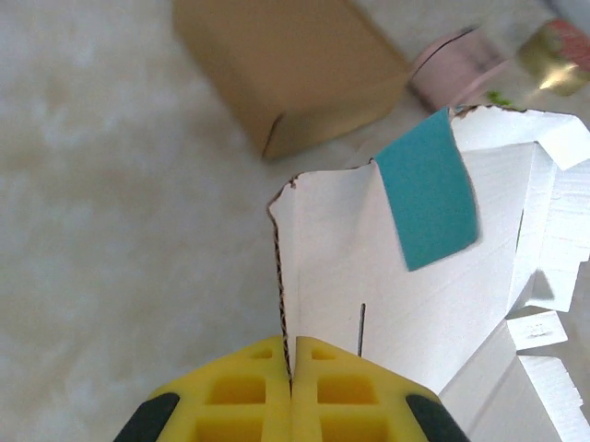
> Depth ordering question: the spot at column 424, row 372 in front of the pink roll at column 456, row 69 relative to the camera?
Yes
